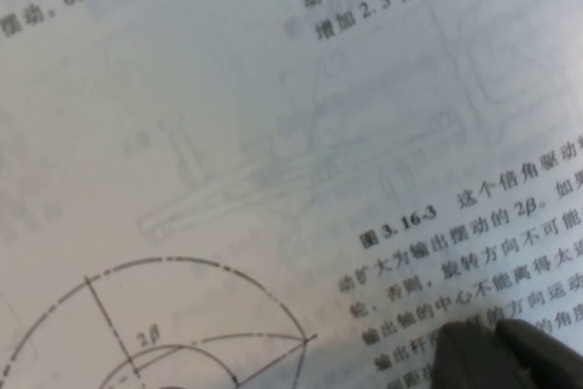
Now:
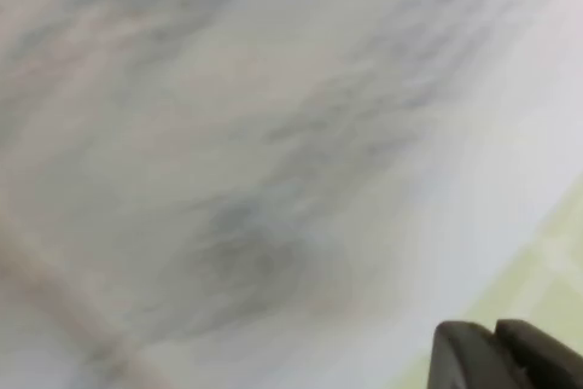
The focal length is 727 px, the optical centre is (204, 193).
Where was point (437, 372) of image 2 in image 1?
on the gripper
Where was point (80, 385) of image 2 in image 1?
out of view
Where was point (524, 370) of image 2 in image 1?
on the gripper
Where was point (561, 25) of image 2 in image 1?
out of view
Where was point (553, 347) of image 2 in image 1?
on the gripper
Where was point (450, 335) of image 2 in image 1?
on the gripper
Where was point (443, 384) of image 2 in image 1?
on the gripper
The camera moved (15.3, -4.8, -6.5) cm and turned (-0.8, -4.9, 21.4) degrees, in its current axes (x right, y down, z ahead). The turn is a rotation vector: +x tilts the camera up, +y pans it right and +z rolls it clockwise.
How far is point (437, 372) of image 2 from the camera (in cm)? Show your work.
In image 1: it moves with the camera, so can't triangulate
Depth ≈ 11.1 cm
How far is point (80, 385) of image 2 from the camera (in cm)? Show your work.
In image 1: out of view, so can't triangulate
Depth ≈ 20.1 cm
